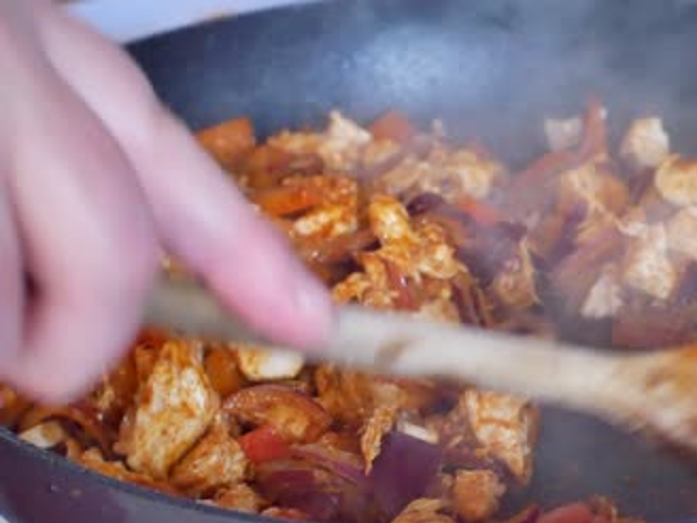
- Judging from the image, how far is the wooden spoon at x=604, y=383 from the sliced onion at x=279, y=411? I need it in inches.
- 4.7in
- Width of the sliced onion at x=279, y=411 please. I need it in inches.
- 0.5in
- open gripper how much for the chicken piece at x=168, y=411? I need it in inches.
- 0.9in
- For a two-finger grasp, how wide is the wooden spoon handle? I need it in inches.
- 0.6in
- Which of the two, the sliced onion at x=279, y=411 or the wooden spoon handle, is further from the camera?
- the sliced onion
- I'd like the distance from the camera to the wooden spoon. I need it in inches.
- 22.2in
